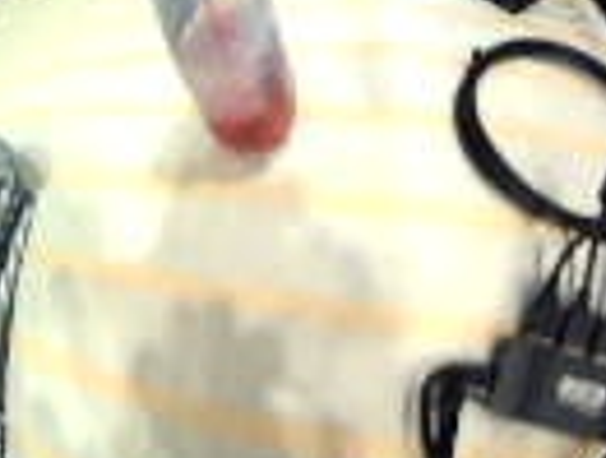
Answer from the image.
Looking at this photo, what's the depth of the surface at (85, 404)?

around 17.5 centimeters

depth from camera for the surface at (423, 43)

around 23.9 centimeters

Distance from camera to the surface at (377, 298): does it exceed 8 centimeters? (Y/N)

Y

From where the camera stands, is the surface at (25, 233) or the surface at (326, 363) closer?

the surface at (326, 363)

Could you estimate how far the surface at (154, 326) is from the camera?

around 18.8 centimeters

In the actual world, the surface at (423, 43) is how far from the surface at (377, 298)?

around 19.5 centimeters

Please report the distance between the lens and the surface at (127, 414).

around 17.1 centimeters

